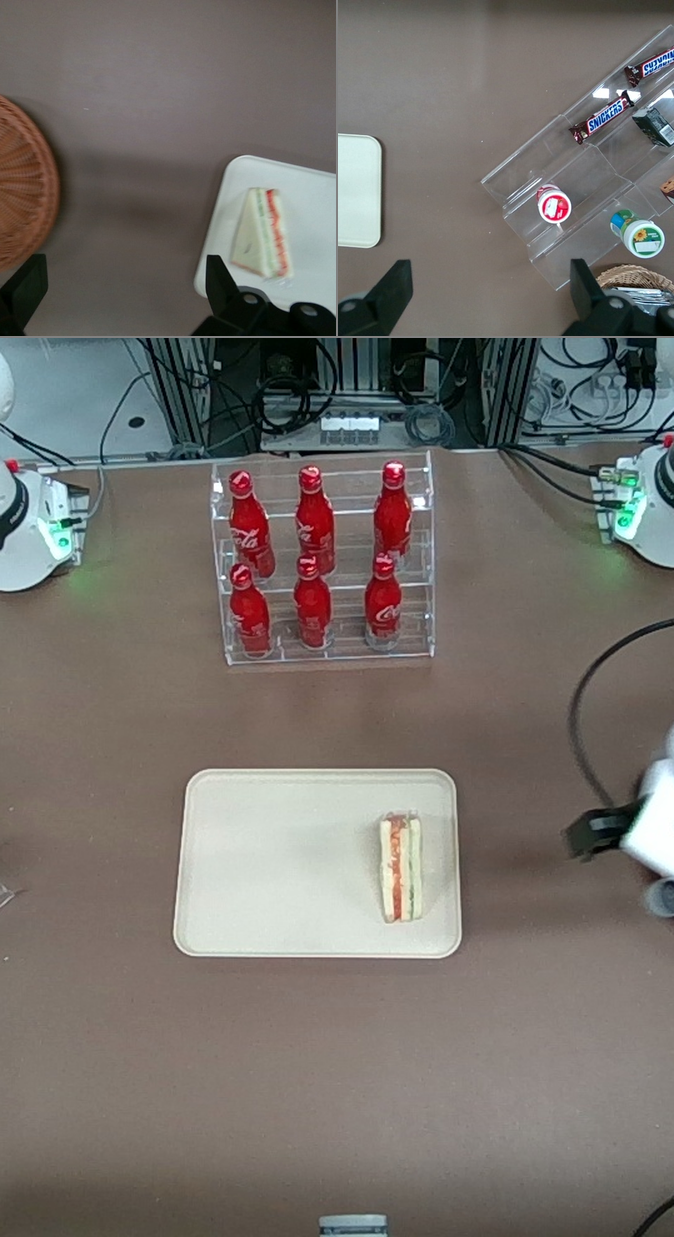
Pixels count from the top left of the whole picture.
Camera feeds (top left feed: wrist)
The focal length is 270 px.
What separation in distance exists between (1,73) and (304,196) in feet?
1.745

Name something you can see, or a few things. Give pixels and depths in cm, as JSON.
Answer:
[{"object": "tray", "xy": [329, 224], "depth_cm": 49.6}, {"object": "sandwich", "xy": [262, 234], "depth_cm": 41.2}]

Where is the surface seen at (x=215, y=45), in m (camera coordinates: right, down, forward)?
(0.072, -0.188, 0.422)

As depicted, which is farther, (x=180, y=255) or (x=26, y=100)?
(x=180, y=255)

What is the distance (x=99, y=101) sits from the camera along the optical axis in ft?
1.379

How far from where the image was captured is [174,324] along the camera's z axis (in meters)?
0.506

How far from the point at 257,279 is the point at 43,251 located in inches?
15.20

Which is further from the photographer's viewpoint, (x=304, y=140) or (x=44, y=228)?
(x=304, y=140)

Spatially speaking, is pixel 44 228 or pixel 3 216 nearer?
pixel 44 228

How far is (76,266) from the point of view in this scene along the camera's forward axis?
46.7 centimetres

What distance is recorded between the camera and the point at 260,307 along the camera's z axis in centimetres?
10.0

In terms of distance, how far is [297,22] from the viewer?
0.428 meters

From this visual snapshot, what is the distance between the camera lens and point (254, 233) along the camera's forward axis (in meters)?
0.424

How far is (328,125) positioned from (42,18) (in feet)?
1.573

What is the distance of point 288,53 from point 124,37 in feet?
0.837

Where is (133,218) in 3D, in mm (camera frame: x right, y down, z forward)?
(-60, 87, 462)

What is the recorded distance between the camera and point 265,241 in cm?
40.4

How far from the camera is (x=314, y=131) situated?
0.462 meters
